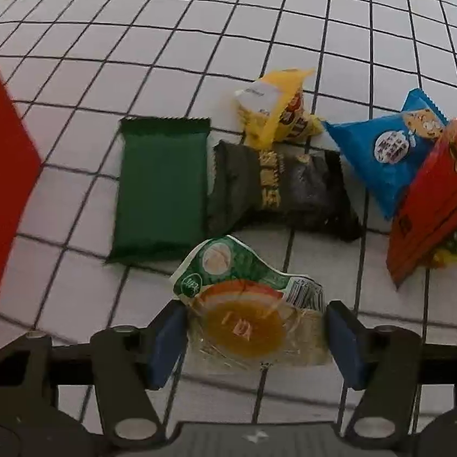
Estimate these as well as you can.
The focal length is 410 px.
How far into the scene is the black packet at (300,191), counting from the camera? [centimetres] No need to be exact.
19 centimetres.
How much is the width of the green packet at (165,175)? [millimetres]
46 millimetres.
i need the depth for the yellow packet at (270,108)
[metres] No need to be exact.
0.21 metres.
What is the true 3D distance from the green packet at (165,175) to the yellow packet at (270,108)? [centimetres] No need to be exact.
6 centimetres.
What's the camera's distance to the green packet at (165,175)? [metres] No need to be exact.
0.21 metres.
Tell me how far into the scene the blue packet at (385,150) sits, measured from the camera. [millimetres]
195 millimetres.
